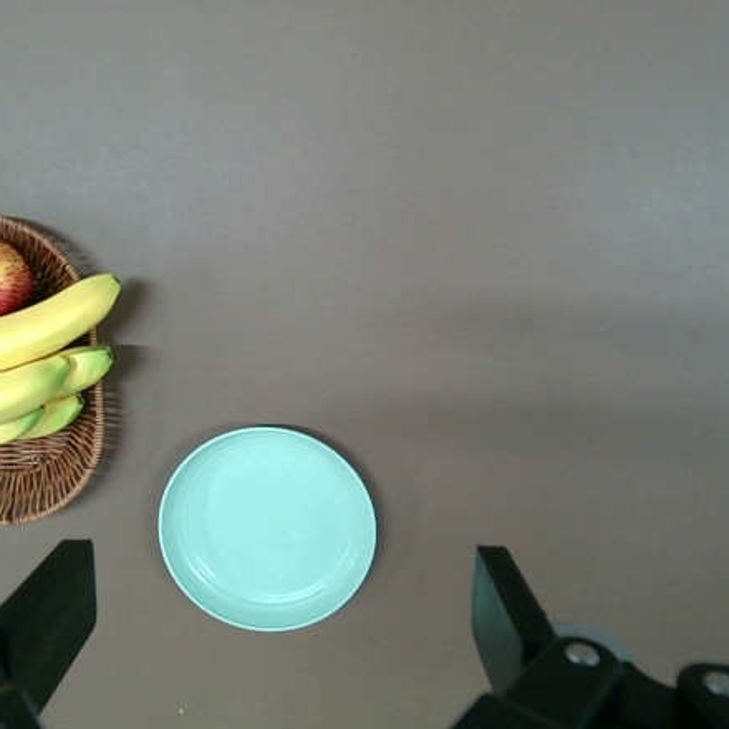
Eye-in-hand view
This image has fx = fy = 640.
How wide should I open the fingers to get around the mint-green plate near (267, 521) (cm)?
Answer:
19.9 cm
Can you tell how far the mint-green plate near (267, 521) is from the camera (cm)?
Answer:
60.2 cm
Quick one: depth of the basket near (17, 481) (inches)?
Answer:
23.4 in
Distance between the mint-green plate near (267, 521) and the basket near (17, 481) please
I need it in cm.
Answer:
23.6 cm
